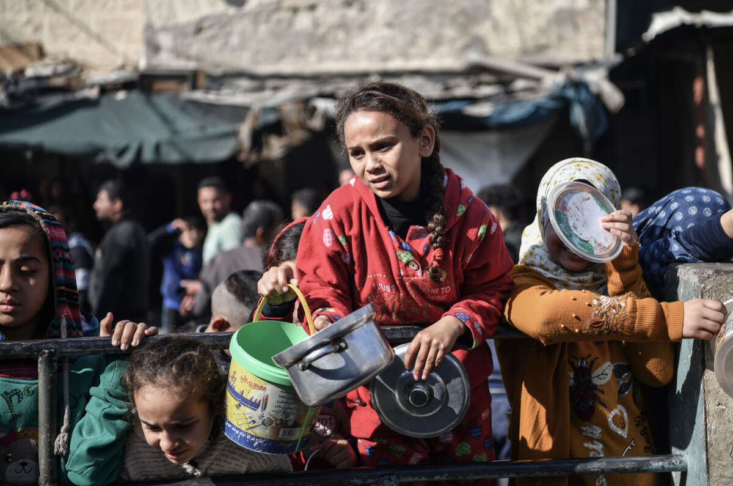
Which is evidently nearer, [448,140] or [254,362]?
[254,362]

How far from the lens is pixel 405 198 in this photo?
2.30 metres

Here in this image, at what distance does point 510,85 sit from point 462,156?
1940 mm

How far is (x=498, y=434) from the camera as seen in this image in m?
3.94

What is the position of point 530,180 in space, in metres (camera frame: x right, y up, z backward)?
(2.38, 0.90, -10.22)

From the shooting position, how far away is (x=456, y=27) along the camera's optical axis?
35.3 ft

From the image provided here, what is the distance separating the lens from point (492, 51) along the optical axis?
10719 mm

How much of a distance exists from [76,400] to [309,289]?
758 mm

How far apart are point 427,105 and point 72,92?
9.64 metres

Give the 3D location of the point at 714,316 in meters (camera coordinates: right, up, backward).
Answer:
(0.98, -0.21, -1.99)

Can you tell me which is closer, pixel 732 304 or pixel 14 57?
pixel 732 304

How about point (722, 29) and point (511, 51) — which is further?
point (511, 51)

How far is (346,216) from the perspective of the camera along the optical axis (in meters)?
2.26

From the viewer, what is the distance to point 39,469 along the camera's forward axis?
6.61ft

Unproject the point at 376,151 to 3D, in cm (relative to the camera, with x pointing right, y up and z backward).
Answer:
(3, 29, -220)

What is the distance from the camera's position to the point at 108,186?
655cm

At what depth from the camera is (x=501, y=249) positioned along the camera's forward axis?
2285 millimetres

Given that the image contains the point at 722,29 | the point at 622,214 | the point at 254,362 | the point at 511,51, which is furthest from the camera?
the point at 511,51

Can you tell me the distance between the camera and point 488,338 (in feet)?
7.01

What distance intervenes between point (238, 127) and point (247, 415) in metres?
7.56

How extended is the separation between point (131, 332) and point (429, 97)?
24.4ft

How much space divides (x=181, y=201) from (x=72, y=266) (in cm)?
912

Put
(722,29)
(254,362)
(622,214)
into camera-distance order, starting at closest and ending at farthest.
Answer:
(254,362)
(622,214)
(722,29)
